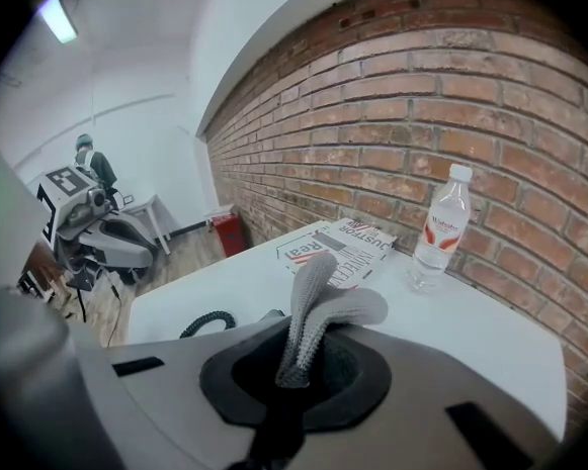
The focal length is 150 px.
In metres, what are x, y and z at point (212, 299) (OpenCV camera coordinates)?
(-0.157, 0.122, 0.258)

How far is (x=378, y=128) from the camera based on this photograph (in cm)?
29.2

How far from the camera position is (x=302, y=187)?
1.933 feet

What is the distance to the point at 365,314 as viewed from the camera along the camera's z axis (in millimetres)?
87

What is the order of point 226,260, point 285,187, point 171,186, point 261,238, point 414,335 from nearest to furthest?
1. point 414,335
2. point 226,260
3. point 285,187
4. point 261,238
5. point 171,186

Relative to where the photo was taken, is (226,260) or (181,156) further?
(181,156)

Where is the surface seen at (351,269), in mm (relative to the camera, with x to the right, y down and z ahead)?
(104, 62, 259)

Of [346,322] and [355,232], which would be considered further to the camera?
[355,232]

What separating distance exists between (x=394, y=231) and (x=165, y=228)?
2960 millimetres

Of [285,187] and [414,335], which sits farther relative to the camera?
[285,187]

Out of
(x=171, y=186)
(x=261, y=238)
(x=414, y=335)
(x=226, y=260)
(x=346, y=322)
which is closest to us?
(x=346, y=322)

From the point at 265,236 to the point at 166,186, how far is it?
6.756 feet

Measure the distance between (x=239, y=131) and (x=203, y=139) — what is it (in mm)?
1584

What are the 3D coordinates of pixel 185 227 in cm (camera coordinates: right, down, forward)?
(-182.6, -13.3, 228.7)

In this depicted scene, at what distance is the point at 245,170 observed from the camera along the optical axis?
3.280 ft

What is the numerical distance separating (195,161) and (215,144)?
75.8 cm

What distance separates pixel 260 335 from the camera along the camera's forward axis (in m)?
0.07

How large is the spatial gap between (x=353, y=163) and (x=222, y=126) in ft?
4.48

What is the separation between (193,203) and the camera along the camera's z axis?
222.0 centimetres

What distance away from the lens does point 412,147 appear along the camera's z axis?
0.25m

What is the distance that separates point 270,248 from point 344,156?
33.0 cm

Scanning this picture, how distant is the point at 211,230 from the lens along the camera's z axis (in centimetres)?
228.6

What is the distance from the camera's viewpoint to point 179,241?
2.08 metres
